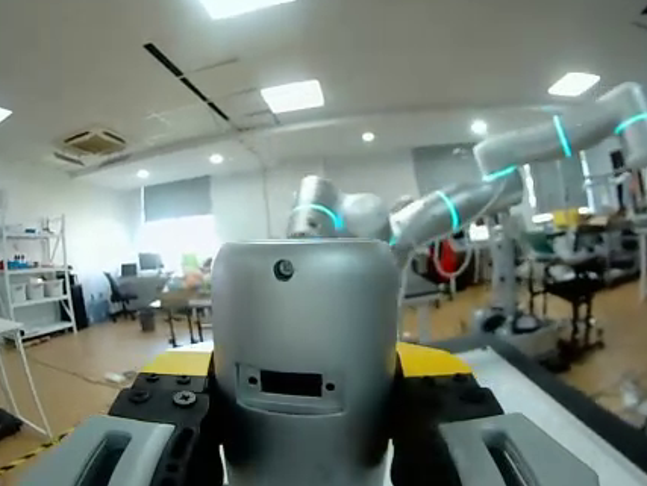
The camera's distance to the probe located at (306, 347) comes out to 7 cm.
Between point (349, 43) and point (462, 247), the lens is nearest to point (349, 43).
Between point (434, 87) and point (128, 373), the greater distance from the camera belongs to point (434, 87).
Measured point to point, point (128, 373) and the probe located at (306, 347) are 319 cm apart.
From the lens, point (91, 64) is about 177 cm away.
Seen from the camera, point (509, 0) lies at a depth of 162 cm.
